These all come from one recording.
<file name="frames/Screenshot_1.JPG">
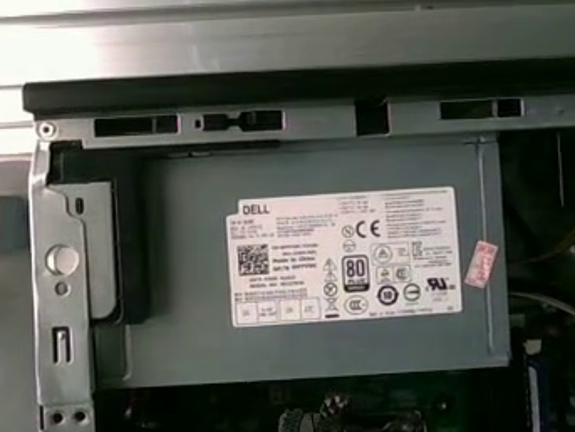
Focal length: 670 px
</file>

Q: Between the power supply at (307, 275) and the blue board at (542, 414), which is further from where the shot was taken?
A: the blue board
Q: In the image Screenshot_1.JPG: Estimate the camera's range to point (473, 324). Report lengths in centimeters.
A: 22.7 centimetres
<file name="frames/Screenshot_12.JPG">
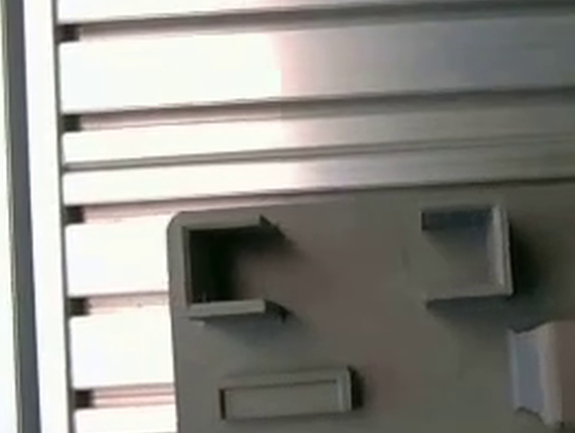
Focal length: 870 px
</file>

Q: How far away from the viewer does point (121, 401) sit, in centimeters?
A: 38.1 centimetres
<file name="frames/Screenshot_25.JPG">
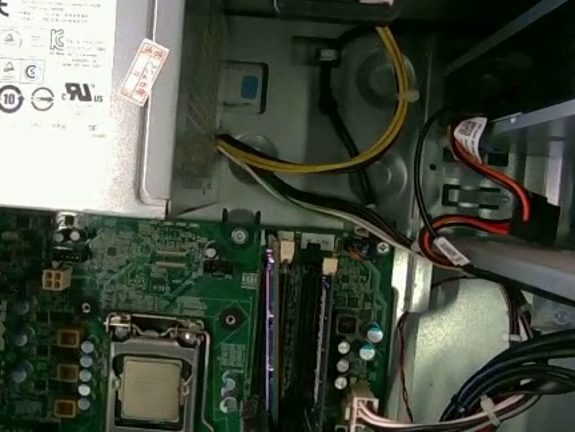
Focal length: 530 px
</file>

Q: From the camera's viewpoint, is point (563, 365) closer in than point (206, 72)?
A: no
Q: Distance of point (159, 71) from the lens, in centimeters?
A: 12.4 centimetres
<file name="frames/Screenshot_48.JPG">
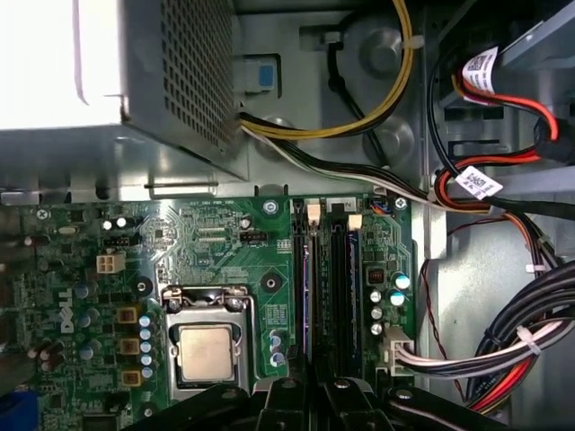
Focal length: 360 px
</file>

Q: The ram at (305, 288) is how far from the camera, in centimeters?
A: 19.2 centimetres
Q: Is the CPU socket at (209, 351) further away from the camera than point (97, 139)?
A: yes
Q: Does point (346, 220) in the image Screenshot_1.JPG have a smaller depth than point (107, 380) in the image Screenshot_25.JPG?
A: yes
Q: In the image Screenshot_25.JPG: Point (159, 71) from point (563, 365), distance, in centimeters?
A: 19.1 centimetres
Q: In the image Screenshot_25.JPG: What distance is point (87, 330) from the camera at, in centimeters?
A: 26.6 centimetres
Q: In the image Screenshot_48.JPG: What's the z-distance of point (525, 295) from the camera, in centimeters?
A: 15.1 centimetres
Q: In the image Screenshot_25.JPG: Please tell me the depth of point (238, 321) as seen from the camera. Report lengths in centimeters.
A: 26.9 centimetres
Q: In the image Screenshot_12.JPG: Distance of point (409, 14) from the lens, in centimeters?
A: 38.8 centimetres
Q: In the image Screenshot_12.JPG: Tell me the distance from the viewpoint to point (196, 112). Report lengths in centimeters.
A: 39.5 centimetres
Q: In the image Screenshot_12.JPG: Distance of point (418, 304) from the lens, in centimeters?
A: 36.0 centimetres
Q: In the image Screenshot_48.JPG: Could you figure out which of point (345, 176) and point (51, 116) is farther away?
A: point (345, 176)
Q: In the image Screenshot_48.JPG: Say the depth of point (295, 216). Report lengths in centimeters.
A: 19.8 centimetres
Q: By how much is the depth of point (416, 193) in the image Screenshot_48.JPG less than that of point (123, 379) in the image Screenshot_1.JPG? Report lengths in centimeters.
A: 3.5 centimetres
